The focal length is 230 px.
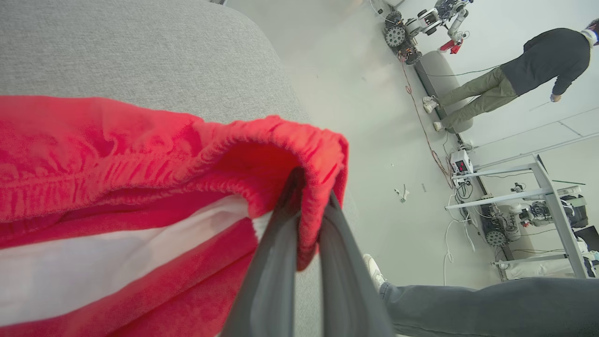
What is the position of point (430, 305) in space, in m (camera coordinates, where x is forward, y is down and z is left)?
(0.625, 0.406, -0.368)

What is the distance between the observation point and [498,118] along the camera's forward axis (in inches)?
105.38

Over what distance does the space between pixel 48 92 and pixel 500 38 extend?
11.135 feet

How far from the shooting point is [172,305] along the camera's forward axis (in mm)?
152

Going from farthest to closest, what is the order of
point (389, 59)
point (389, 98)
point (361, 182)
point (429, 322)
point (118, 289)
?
point (389, 59) > point (389, 98) > point (361, 182) > point (429, 322) > point (118, 289)

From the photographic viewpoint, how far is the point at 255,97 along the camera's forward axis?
0.309 m

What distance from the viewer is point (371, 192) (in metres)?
1.170

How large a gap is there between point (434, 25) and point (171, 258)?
2985 millimetres

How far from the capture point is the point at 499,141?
2.767 metres

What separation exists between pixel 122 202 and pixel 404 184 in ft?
5.034

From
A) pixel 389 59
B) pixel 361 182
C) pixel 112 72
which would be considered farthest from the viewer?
pixel 389 59

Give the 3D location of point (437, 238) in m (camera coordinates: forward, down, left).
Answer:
(1.521, 0.519, -0.932)

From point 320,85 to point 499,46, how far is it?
7.925 feet

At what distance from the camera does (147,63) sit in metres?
0.218

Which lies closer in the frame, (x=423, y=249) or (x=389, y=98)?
(x=423, y=249)

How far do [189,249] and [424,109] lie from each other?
271.5 cm

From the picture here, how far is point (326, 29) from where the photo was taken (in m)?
1.552

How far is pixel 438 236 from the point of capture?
1542mm

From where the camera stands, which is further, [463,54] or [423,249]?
[463,54]

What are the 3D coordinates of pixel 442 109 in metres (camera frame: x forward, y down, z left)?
(2.513, -0.581, -1.595)

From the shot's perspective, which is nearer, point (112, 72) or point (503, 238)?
point (112, 72)

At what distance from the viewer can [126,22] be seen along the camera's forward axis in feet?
0.721

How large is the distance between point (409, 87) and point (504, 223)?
1799 mm
